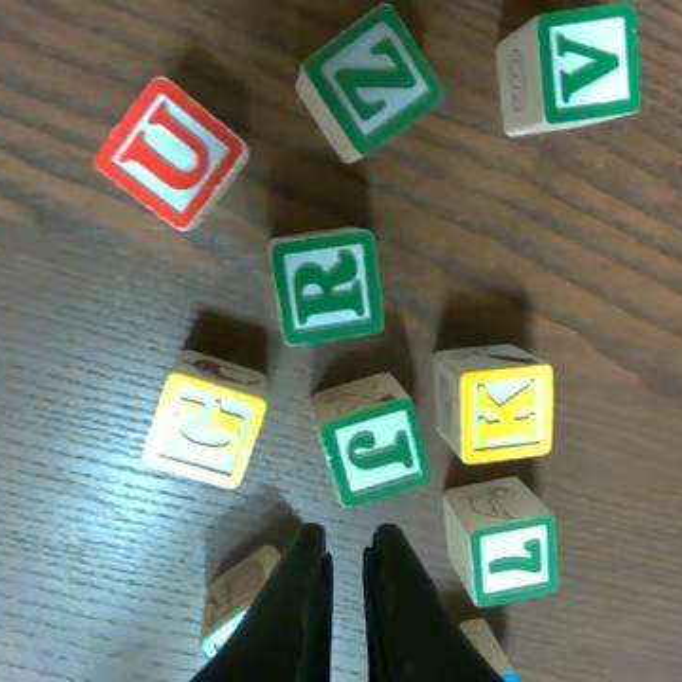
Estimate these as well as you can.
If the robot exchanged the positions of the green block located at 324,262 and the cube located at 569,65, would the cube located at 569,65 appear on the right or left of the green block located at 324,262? Left
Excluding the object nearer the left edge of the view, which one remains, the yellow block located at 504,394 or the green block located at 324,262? The yellow block
